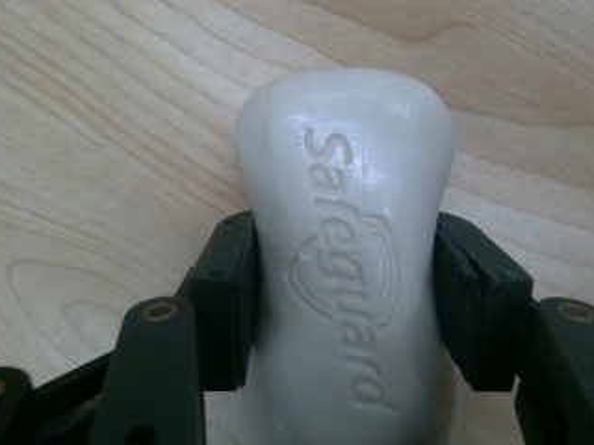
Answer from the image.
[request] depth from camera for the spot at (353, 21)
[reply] 117 mm.
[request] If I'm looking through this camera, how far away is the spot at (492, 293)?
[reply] 66 mm.
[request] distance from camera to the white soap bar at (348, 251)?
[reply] 70 mm.
